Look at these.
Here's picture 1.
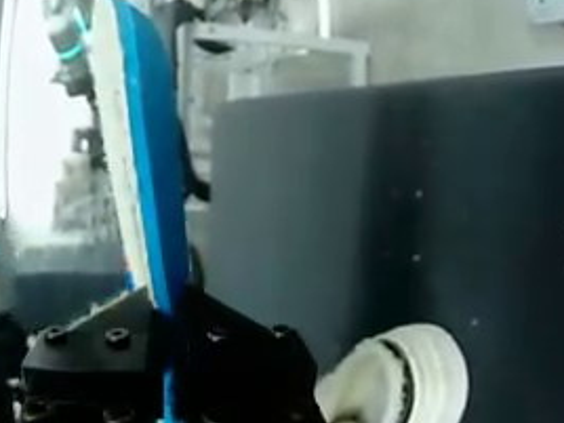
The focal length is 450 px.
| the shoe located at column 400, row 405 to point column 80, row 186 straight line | 529.4 cm |
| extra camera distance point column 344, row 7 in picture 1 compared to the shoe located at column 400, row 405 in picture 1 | 144.5 cm |
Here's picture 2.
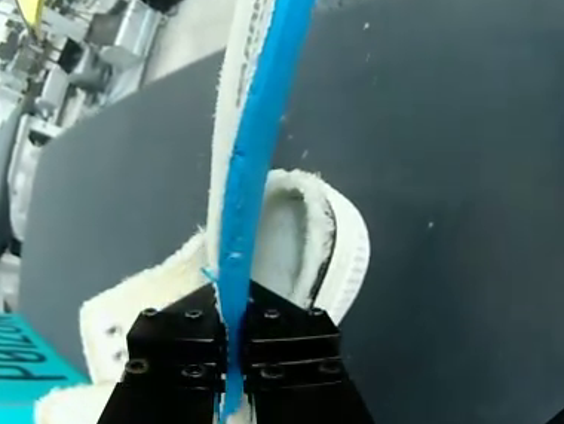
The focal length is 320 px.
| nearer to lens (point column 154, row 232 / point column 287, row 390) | Point column 287, row 390 |
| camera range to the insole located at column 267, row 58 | 5.6 cm |
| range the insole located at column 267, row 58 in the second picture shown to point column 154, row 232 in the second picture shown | 24.7 cm |
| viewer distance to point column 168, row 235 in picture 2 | 25.8 cm |
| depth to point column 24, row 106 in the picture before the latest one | 428.4 cm |
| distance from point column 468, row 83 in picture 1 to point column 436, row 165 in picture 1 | 5.5 cm |
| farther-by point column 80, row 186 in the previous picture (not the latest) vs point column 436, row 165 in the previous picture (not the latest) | 463.5 cm |
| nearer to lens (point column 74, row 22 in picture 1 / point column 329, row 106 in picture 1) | Point column 329, row 106 in picture 1 |
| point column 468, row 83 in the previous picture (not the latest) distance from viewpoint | 24.5 cm |
